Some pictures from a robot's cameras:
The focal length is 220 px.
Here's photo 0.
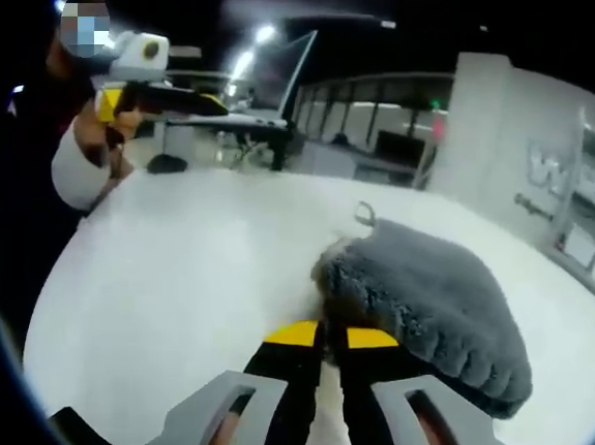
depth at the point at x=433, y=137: 2112 millimeters
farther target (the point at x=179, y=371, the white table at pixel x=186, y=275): The white table at pixel x=186, y=275
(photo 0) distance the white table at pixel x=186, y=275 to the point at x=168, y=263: 25 millimeters
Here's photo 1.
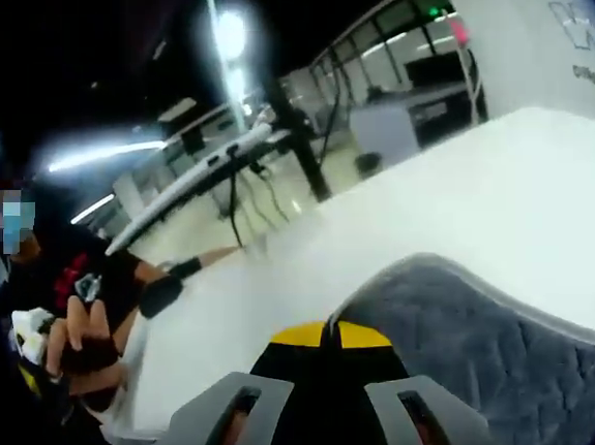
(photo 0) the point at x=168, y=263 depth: 177 millimeters
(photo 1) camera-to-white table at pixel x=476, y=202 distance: 163 millimeters
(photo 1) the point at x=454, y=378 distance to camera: 66 millimeters
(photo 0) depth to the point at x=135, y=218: 229 millimeters
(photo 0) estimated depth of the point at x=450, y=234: 400 millimeters
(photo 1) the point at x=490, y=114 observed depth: 1364 millimeters
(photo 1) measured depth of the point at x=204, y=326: 193 millimeters
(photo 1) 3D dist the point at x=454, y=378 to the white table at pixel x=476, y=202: 172 millimeters
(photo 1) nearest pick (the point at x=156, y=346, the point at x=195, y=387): The point at x=195, y=387
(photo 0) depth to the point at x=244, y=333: 133 millimeters
